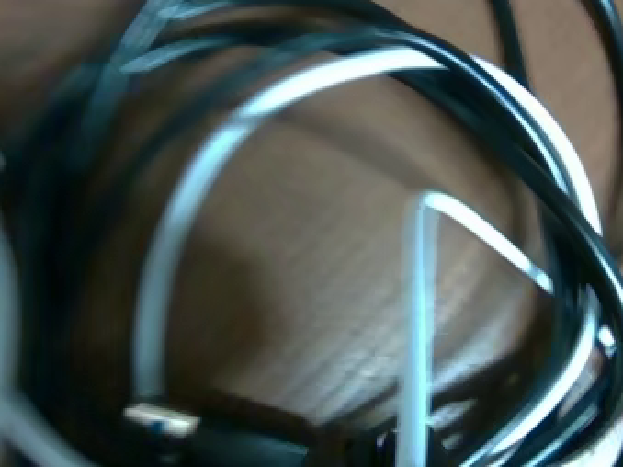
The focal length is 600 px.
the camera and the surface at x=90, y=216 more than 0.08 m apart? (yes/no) Yes.
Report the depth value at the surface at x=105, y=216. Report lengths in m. 0.128
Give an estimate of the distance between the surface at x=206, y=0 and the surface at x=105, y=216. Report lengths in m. 0.050
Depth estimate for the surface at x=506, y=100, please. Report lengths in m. 0.125
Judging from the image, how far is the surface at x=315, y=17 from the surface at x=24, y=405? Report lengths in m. 0.100
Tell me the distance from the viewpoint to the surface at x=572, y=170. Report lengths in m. 0.130
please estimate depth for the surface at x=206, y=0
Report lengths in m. 0.130
